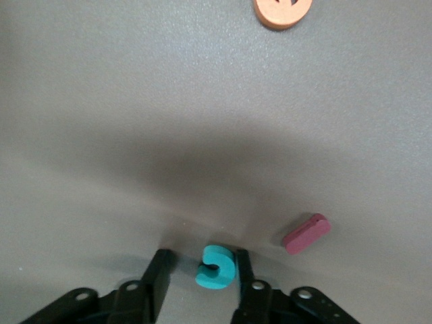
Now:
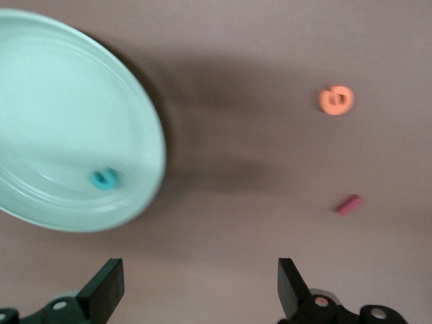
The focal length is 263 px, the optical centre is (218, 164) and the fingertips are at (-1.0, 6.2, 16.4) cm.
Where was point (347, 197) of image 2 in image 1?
[301, 219]
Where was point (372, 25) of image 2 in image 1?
out of view
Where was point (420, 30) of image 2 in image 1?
out of view
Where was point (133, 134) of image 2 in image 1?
out of view
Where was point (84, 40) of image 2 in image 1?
out of view
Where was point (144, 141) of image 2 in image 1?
out of view
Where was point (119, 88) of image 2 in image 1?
out of view
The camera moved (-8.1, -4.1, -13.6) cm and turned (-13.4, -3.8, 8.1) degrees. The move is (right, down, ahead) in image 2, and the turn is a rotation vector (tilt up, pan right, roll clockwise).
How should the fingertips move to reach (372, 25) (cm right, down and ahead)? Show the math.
Match in image 1: out of view, so can't triangulate
Estimated depth ≈ 20.5 cm
Right of the camera ≈ 12.2 cm
Down from the camera ≈ -11.0 cm
Offset = (right, down, depth) − fingertips = (12.2, -11.0, 20.5) − (-1.0, 6.2, 16.4) = (13.2, -17.2, 4.1) cm
Between the fingers? no
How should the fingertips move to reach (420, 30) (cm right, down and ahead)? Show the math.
Match in image 1: out of view, so can't triangulate
Estimated depth ≈ 20.7 cm
Right of the camera ≈ 16.1 cm
Down from the camera ≈ -10.7 cm
Offset = (right, down, depth) − fingertips = (16.1, -10.7, 20.7) − (-1.0, 6.2, 16.4) = (17.1, -16.9, 4.3) cm
Between the fingers? no
